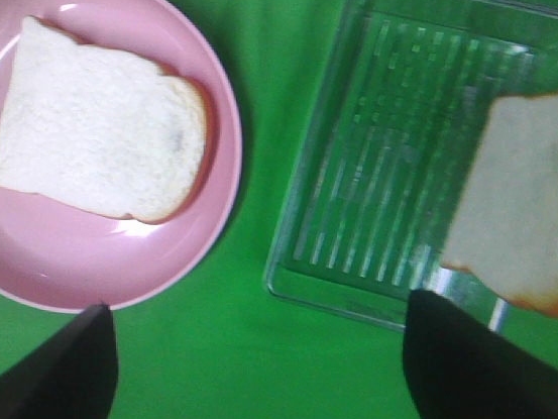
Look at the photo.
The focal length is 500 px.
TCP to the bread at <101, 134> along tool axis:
21.1 centimeters
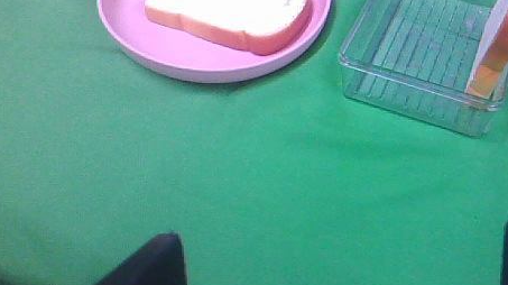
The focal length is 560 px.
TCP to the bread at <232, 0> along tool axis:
40.6 centimeters
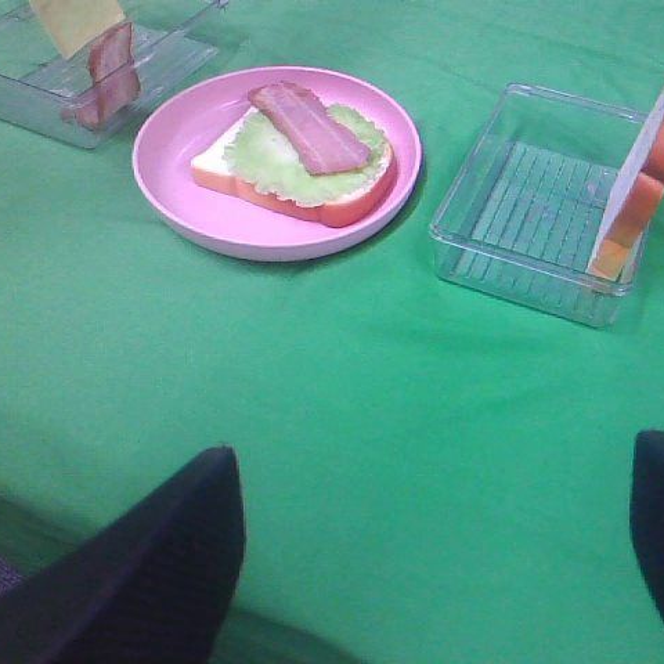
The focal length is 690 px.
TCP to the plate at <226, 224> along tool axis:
37.9 centimeters
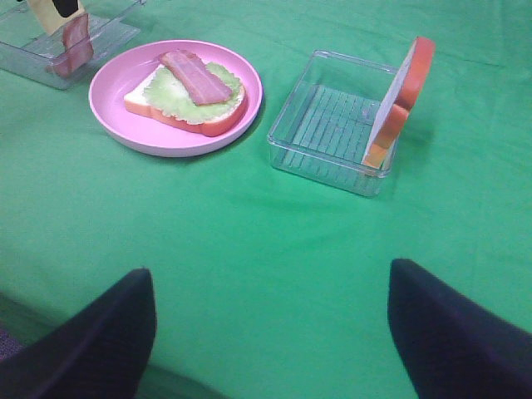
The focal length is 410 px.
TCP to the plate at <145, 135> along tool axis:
37.9 centimeters
